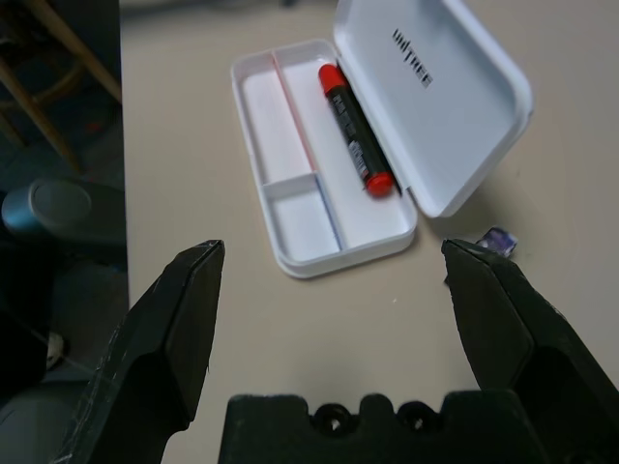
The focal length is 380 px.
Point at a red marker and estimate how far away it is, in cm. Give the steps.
Pixel: (366, 155)
Opposite edges: (343, 135), (368, 124)
Size in pixels = √((368 - 343)² + (135 - 124)²) = 27 px
Physical size ≈ 1.8 cm
Depth = focal length × physical size / size in pixels = 380 × 1.8 / 27 = 25.3 cm
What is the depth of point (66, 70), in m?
1.393
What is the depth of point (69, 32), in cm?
120.2
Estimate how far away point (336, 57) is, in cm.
30.9
